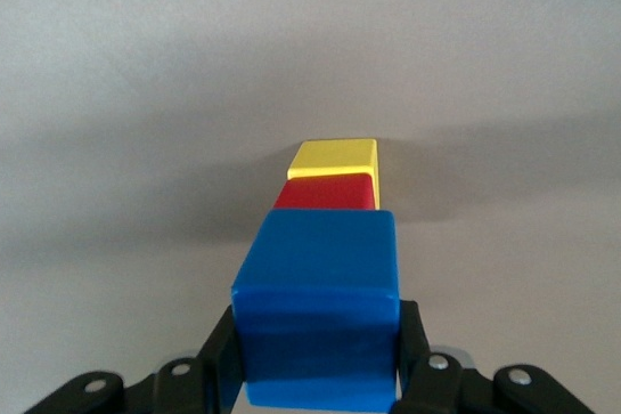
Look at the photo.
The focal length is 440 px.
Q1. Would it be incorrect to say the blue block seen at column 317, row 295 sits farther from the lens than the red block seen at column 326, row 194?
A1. yes

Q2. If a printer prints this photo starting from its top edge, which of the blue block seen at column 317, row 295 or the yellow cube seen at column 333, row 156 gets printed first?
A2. the yellow cube

